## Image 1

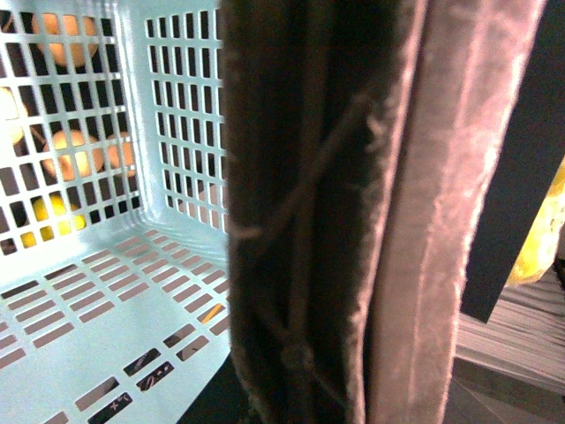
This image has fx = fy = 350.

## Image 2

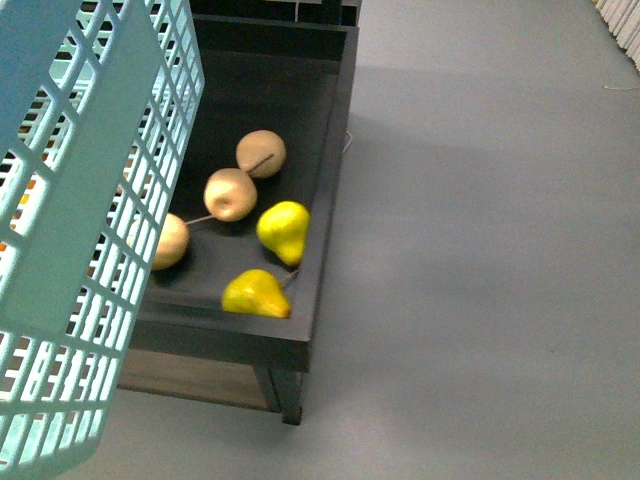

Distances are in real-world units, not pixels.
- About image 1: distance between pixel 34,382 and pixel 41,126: 187 mm.
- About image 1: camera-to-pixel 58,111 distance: 264 mm.
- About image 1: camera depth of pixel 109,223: 334 mm.
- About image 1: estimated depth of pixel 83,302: 267 mm.
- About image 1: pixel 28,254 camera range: 288 mm.
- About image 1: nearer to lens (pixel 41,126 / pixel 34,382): Pixel 34,382.
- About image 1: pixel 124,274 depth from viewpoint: 296 mm.
